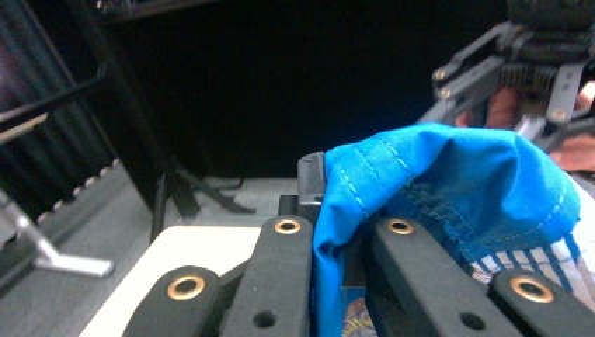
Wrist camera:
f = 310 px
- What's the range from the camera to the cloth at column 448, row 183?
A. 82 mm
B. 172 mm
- A
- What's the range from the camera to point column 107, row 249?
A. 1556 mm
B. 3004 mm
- A
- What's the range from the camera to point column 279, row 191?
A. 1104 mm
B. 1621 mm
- B
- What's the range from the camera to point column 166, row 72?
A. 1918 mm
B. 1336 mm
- B
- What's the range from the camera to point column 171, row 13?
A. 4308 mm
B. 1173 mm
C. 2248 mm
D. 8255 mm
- B
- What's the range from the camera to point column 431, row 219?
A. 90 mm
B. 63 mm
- A
